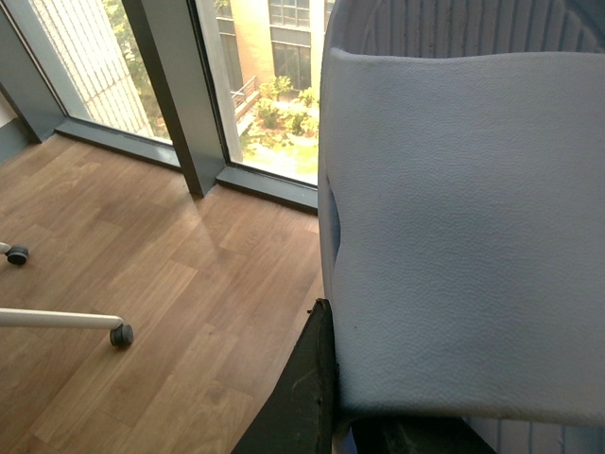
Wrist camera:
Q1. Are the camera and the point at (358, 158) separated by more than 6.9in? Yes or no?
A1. no

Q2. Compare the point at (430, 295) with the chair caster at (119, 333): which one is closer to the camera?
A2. the point at (430, 295)

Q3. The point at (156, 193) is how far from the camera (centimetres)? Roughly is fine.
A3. 123cm

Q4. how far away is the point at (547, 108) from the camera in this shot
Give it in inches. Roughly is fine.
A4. 3in

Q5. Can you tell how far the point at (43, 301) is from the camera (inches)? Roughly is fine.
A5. 39in

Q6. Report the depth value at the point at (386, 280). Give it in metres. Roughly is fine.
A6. 0.07m

